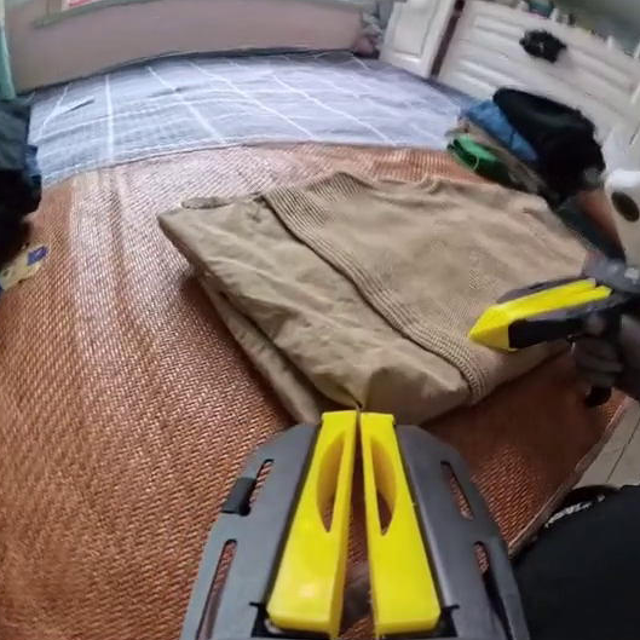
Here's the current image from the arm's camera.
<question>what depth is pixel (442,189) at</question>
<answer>97.0 centimeters</answer>
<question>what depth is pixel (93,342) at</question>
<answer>42.2 centimeters</answer>
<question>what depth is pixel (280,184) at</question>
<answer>85.6 centimeters</answer>
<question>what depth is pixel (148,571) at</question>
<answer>23.8 centimeters</answer>
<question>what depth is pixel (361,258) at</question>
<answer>58.8 centimeters</answer>
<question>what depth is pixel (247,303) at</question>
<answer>43.4 centimeters</answer>
